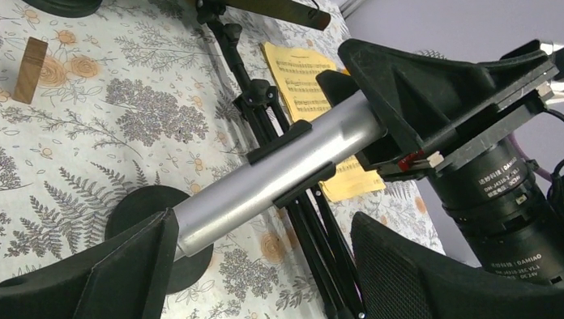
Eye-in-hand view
Prompt: The surface at (370,212) is how far from the camera? (Unit: cm)
Response: 64.1

Prompt: From where this photo was taken, how far away is the surface at (99,5)? (Unit: cm)
Response: 42.3

Prompt: Give the depth of the surface at (509,254) relative to the camera. (Unit: cm)
Response: 22.8

Prompt: I want to know how far the surface at (68,179) is from the camera. (Unit: cm)
Response: 31.8

Prompt: Report the depth value at the surface at (104,202). (Unit: cm)
Response: 33.1

Prompt: Is the distance from the camera to the surface at (295,103) smaller than the distance from the camera to the surface at (158,21)? Return a boolean.
Response: False

